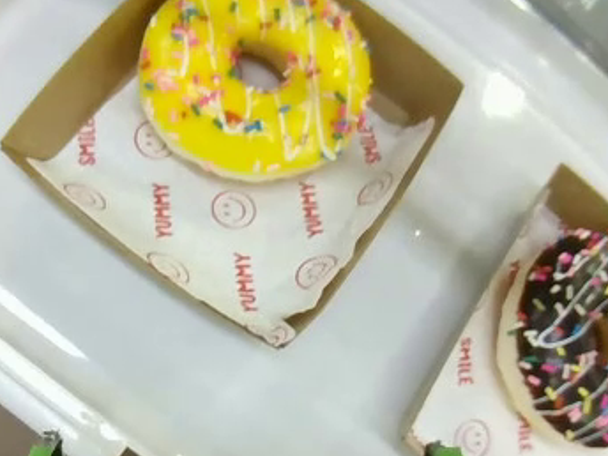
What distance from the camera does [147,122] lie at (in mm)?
258

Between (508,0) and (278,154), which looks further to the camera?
(508,0)

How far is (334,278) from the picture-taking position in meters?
0.236

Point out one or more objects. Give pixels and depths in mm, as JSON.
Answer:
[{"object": "yellow sprinkled donut", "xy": [253, 69], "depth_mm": 263}]

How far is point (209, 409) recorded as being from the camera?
237 millimetres

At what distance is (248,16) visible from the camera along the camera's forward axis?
24.8 cm

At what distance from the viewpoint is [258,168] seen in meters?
0.240

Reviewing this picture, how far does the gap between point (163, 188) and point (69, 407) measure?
94mm

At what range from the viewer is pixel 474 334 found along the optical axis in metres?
0.269

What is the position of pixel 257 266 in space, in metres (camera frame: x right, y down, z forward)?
(-0.018, 0.015, 0.249)

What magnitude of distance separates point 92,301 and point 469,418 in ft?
0.538

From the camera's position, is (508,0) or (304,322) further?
(508,0)

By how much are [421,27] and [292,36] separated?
0.086 meters

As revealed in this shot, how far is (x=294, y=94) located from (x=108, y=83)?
78 mm

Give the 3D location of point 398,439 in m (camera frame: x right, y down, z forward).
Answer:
(0.040, 0.086, 0.253)

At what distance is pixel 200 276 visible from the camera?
24.4 cm

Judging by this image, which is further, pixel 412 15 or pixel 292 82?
pixel 412 15

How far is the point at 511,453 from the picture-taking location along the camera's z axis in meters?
0.264
